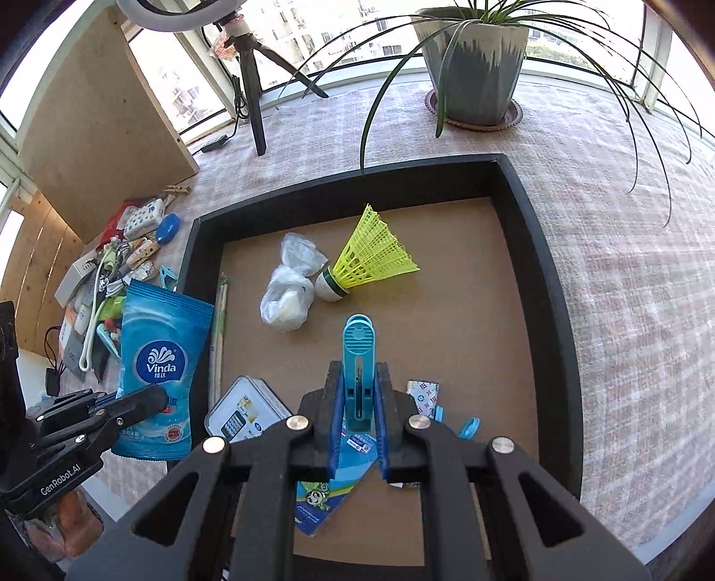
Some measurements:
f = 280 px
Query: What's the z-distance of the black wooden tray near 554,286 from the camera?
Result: 0.150 meters
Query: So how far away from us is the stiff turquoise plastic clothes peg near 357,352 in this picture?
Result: 0.121 meters
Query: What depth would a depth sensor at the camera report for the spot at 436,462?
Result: 0.061 meters
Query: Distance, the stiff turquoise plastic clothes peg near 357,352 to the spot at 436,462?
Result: 0.066 meters
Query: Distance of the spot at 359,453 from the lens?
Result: 0.182 meters
